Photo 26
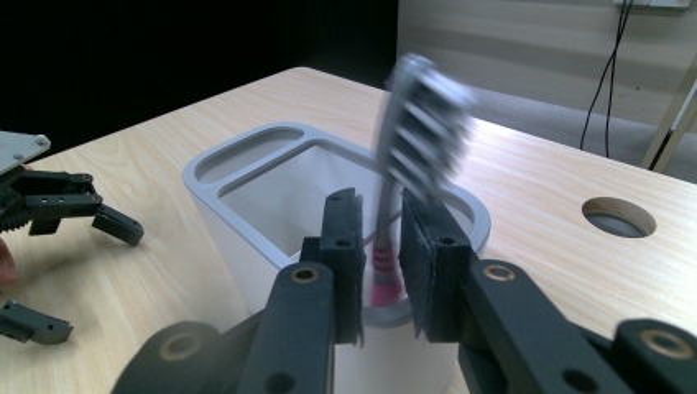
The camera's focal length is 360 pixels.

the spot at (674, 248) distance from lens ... 0.255 meters.
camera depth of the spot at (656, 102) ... 1.177 meters.
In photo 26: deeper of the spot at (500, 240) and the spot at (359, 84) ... The spot at (359, 84).
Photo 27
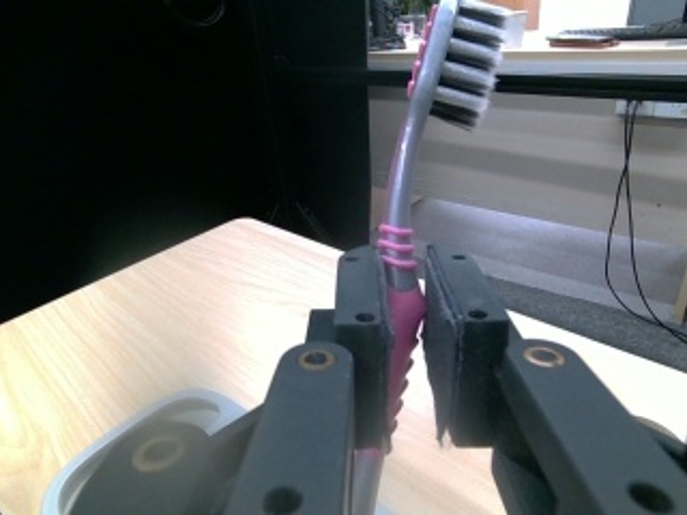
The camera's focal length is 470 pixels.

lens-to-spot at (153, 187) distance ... 1.303 meters.
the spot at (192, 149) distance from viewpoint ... 1.376 meters.
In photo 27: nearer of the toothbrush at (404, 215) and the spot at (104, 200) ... The toothbrush at (404, 215).
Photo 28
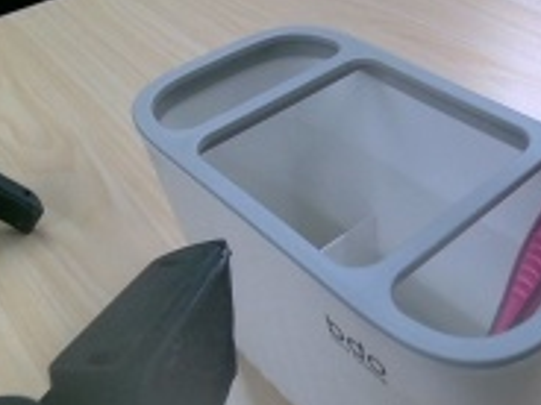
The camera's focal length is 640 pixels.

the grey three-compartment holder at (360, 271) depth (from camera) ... 0.139 meters.
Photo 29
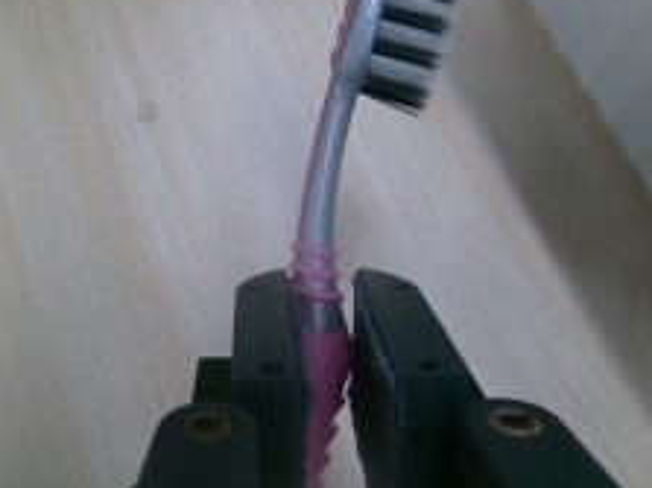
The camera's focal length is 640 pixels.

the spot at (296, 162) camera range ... 0.167 meters.
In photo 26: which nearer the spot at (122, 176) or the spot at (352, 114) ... The spot at (122, 176).
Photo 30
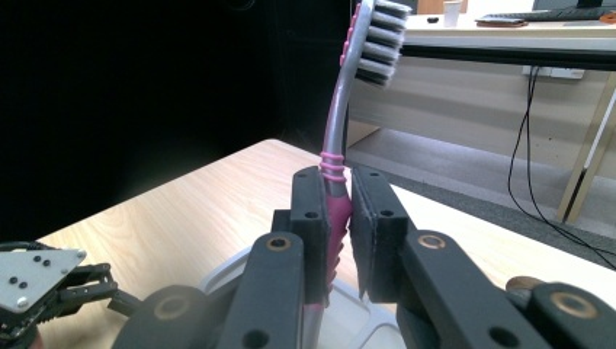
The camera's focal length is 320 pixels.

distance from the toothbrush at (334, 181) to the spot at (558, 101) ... 1.464 meters.
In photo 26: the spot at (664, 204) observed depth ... 0.292 meters.
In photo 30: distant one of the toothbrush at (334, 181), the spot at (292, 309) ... The toothbrush at (334, 181).
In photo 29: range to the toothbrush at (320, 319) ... 0.095 meters.
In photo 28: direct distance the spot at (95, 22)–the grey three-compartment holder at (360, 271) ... 0.461 meters.
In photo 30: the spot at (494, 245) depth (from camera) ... 0.378 meters.
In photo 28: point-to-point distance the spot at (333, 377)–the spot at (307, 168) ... 0.093 meters.
